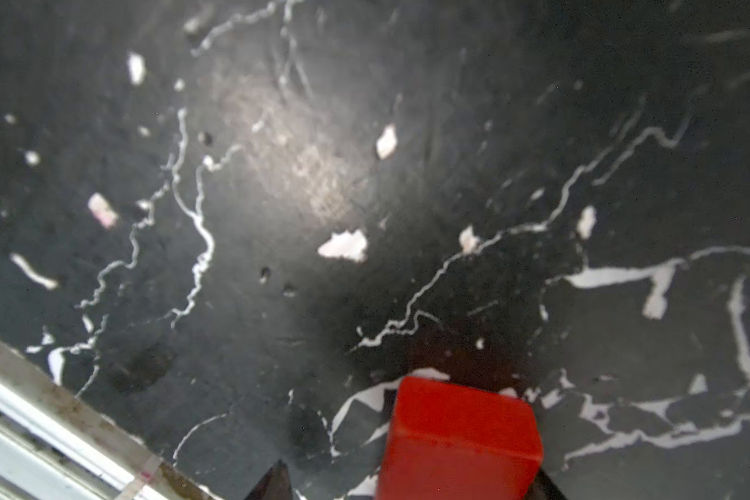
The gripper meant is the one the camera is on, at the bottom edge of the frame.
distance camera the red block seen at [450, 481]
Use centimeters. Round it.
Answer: 8cm
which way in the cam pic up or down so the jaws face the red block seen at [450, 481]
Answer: Up
